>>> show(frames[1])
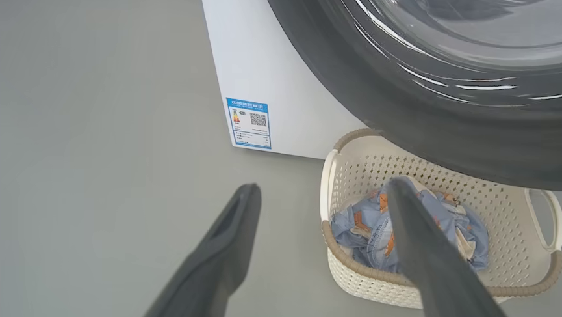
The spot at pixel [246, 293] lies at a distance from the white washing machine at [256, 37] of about 34 centimeters.
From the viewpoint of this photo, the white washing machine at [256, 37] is 41 centimeters away.
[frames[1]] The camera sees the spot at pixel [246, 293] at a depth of 46 centimeters.
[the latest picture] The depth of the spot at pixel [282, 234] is 51 centimeters.
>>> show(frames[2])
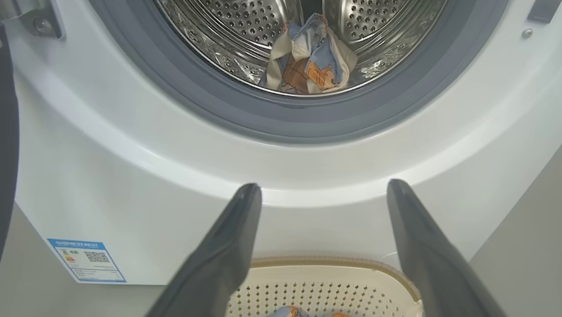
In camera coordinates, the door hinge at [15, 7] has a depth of 22 centimeters.
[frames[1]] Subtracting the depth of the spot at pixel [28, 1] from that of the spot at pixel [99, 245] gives -47 centimeters.
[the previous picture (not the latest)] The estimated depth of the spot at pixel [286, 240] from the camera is 50 centimeters.
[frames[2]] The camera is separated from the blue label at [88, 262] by 45 centimeters.
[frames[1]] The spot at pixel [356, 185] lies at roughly 52 centimeters from the camera.
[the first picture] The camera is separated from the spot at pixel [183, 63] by 79 centimeters.
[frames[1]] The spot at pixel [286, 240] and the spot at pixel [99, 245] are 27 centimeters apart.
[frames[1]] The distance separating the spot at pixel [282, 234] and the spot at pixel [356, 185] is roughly 14 centimeters.
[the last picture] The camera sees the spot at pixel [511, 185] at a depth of 34 centimeters.
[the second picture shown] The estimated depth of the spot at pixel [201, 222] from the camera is 39 centimeters.
